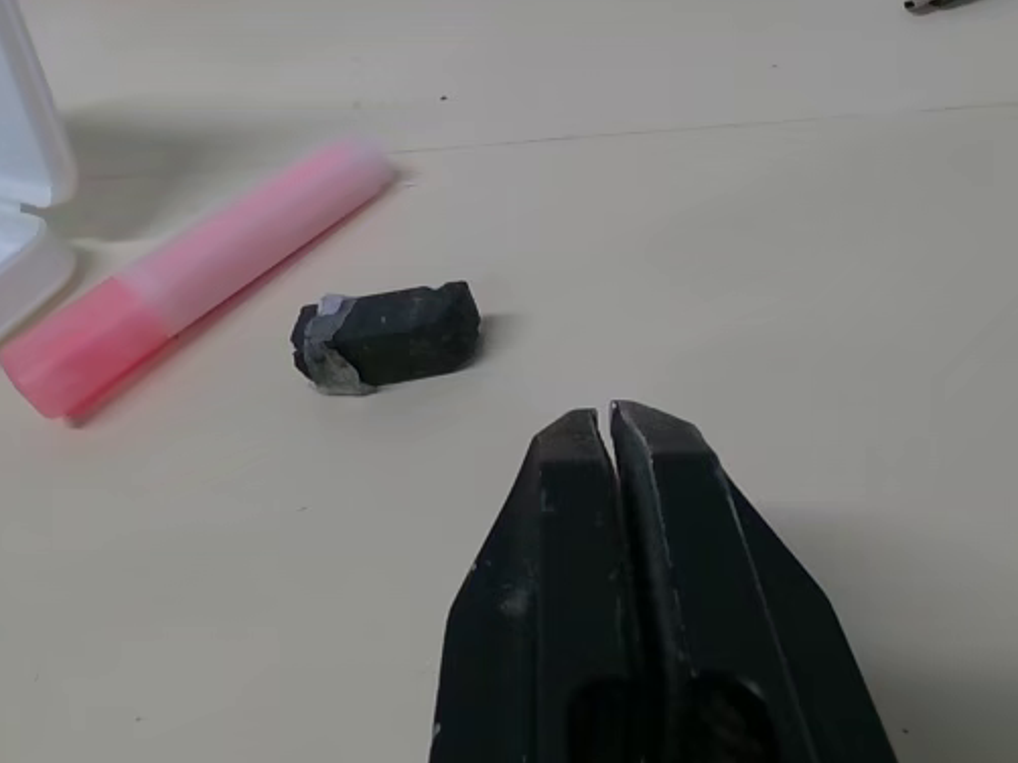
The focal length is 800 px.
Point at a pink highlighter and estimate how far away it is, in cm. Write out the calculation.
Location: (67, 364)
Edge pixels: (22, 394), (384, 158)
Span in pixels = √((384 - 22)² + (394 - 158)²) = 432 px
Actual span ≈ 11.3 cm
Depth = focal length × actual span / span in pixels = 800 × 11.3 / 432 = 20.9 cm
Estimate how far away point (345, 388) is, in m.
0.174
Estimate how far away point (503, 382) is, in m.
0.168
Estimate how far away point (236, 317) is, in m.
0.216
